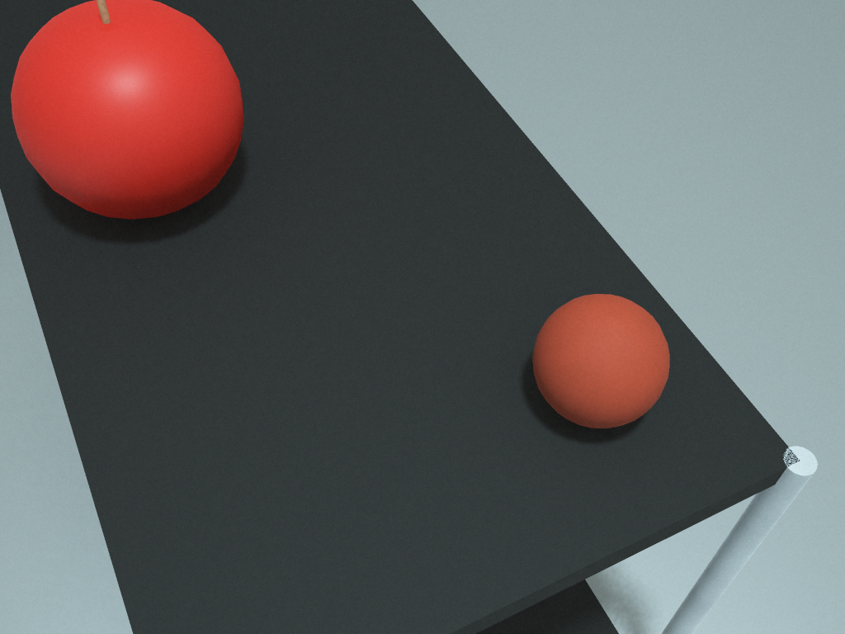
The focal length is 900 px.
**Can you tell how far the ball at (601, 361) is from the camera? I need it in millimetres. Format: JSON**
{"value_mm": 249}

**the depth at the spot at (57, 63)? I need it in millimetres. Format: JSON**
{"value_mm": 277}

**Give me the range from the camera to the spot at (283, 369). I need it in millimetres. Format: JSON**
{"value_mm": 288}

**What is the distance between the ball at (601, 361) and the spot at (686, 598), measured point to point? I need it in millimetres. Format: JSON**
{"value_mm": 161}

